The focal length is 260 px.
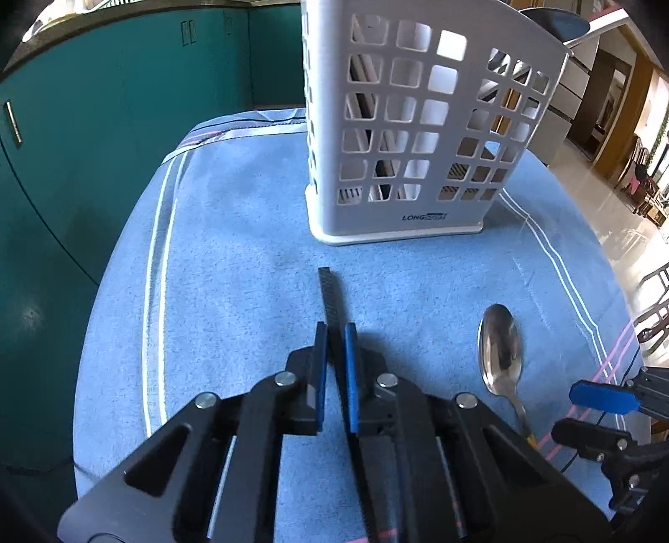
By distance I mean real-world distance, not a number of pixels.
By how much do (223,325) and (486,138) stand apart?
0.567ft

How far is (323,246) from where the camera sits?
0.161 meters

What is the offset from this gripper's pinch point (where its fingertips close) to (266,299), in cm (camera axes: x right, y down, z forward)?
(-3.7, -1.6, 0.6)

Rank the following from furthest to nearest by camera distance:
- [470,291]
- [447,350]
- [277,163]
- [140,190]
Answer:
[140,190]
[277,163]
[470,291]
[447,350]

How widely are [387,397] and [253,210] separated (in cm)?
15.0

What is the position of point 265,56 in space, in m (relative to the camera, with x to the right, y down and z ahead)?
(-0.416, -1.255, 1.120)

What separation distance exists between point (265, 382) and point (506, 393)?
127mm

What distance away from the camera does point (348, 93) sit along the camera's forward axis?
0.279 feet

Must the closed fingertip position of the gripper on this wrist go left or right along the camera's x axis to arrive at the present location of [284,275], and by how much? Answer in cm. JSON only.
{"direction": "left", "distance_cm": 2.9}

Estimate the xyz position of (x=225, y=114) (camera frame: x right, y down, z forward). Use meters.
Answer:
(-0.535, -0.737, 1.018)

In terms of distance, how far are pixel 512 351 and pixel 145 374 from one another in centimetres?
20.3

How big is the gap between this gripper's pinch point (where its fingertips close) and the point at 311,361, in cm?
4.0

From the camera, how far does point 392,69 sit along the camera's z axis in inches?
3.04

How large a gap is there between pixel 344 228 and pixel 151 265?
5.20 inches

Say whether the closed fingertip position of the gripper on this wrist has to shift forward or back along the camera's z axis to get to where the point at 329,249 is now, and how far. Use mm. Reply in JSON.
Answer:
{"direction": "forward", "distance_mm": 29}

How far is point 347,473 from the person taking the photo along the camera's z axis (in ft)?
0.287

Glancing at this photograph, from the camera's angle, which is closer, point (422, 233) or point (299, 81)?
point (422, 233)

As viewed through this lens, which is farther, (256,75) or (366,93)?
(256,75)

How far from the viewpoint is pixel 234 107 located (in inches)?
43.61

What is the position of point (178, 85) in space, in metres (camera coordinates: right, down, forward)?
(-0.522, -0.600, 0.580)

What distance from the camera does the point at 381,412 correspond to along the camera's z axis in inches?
2.70

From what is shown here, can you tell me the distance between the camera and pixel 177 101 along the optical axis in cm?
61.0

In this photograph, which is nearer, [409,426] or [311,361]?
[409,426]

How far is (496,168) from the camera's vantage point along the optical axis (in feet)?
0.413

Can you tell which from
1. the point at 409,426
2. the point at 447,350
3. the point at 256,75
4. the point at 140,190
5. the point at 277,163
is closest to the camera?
the point at 409,426

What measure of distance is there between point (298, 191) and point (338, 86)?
11.2 centimetres

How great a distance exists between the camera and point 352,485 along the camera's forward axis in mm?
84
